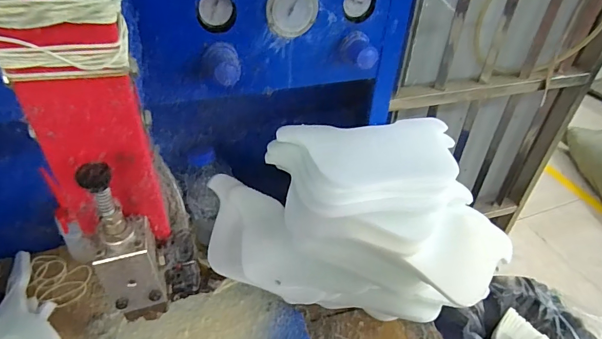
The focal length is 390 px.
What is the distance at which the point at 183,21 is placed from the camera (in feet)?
1.299

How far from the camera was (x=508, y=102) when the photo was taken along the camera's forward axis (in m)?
0.835

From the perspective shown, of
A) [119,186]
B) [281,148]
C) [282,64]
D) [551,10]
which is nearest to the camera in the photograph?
[119,186]

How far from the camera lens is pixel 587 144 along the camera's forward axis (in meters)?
1.799

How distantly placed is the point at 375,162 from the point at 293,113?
18.8cm

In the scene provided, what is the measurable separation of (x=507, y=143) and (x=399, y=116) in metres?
0.364

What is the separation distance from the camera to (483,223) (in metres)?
0.532

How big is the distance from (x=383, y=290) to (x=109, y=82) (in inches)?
16.85

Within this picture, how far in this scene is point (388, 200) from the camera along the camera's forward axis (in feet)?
1.528

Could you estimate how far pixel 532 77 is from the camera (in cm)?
78.5

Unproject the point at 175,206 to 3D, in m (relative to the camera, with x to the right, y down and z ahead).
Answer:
(-0.101, 0.030, 0.318)

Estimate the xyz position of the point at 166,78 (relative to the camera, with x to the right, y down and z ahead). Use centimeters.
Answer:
(-14.3, -9.7, 41.9)

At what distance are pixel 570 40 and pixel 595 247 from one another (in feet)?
4.082

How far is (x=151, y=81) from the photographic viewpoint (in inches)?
16.33

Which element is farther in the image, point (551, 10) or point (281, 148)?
point (551, 10)

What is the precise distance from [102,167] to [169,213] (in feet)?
0.291

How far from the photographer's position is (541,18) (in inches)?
28.56

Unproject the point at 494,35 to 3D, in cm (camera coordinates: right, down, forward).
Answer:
(35.5, -24.6, 71.6)

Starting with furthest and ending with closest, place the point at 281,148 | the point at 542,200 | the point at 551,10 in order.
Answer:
the point at 542,200 > the point at 551,10 > the point at 281,148

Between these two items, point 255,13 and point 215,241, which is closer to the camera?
point 255,13

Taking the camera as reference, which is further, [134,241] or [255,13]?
[255,13]

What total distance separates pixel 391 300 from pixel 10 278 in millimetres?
560

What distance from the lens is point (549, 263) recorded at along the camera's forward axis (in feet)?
4.942
